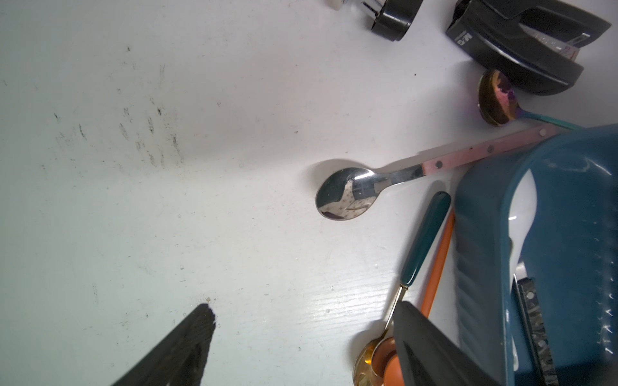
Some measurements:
Horizontally, the iridescent spoon at [500, 110] is offset from the gripper to the right.
From the lens, the iridescent spoon at [500, 110] is about 18.0 centimetres away.
